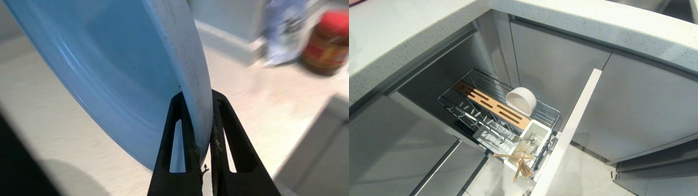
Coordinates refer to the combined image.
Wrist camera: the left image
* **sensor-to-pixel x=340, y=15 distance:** 454 millimeters
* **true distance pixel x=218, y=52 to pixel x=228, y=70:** 71 millimeters
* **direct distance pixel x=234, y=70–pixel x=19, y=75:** 451 millimeters
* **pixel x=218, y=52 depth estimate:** 572 millimeters
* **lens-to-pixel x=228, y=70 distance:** 520 millimeters
